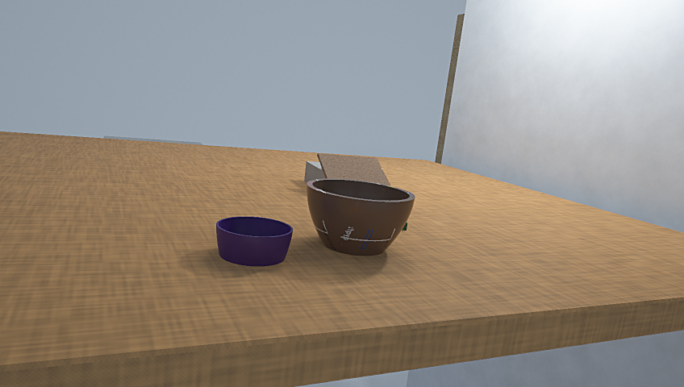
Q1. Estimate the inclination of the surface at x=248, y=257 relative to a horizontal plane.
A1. 78°

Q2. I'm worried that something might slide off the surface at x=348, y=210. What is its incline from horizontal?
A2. 79°

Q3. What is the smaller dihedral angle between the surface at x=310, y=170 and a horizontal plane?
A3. 89°

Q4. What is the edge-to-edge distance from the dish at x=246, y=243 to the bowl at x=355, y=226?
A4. 2.6cm

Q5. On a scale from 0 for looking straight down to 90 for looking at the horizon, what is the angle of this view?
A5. 79°

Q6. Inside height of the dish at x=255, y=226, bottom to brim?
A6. 2.0cm

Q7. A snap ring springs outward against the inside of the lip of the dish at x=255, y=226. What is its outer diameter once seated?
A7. 5.4cm

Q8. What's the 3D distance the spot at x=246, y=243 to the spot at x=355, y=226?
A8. 8.8cm

